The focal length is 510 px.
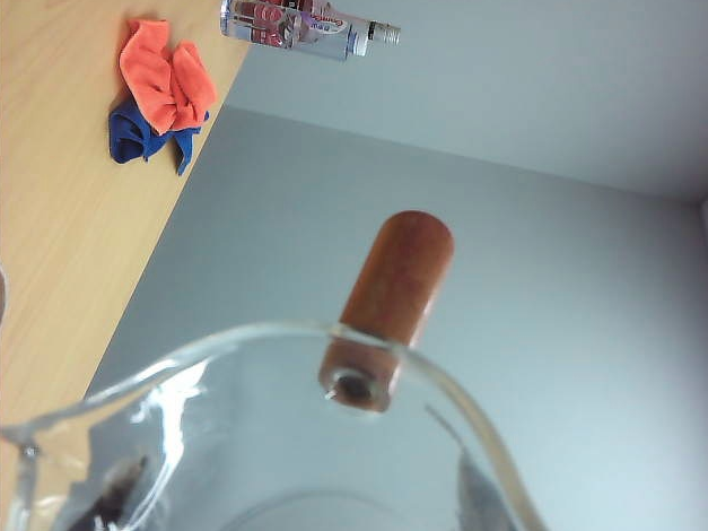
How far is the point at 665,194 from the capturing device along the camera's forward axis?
2.570 metres

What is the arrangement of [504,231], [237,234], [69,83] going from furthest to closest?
[504,231]
[237,234]
[69,83]

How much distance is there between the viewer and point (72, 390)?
1.996 ft

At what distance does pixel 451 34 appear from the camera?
2136mm

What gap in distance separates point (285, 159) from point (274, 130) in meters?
0.213

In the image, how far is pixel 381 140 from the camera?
8.484ft

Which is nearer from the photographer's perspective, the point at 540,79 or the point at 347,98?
the point at 540,79

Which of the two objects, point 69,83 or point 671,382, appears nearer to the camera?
point 69,83

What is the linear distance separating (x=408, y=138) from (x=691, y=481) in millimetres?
1827

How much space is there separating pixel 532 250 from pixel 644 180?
0.761m

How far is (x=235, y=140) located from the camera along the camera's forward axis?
7.993 feet

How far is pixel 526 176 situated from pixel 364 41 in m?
1.912

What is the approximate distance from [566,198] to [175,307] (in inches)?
73.94

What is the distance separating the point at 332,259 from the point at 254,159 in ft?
2.168

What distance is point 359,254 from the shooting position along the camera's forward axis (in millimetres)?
2111

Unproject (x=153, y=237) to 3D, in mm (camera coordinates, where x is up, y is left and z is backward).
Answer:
(40, 291, -750)

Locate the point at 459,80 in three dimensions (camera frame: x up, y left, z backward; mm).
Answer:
(821, -467, -2279)

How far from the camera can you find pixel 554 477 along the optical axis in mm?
1701

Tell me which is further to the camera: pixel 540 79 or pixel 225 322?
pixel 540 79

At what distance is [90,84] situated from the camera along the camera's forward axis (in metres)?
0.517

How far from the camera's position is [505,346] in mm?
1977

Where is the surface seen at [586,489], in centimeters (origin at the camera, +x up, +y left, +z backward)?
(-74.0, -76.8, -169.7)

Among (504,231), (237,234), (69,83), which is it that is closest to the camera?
(69,83)
